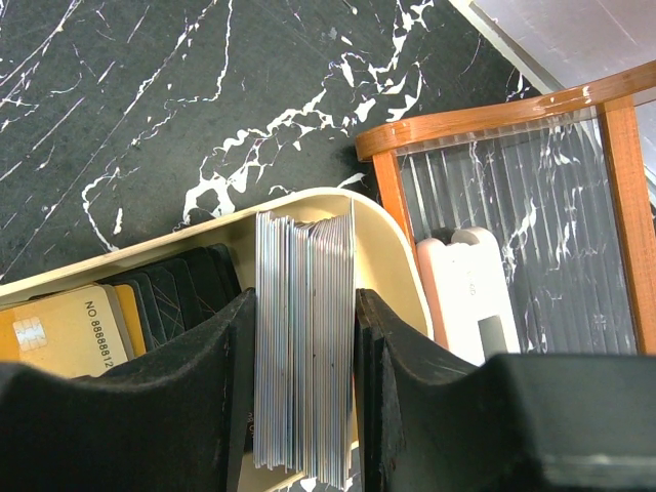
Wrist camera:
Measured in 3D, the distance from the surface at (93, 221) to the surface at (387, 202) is 13 centimeters.
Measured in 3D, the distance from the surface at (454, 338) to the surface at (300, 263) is 10 centimeters.
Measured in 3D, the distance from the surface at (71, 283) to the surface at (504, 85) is 25 centimeters.
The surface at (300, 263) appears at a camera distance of 13 centimeters.
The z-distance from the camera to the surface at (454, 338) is 19 centimeters.
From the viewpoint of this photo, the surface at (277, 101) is 19 centimeters away.
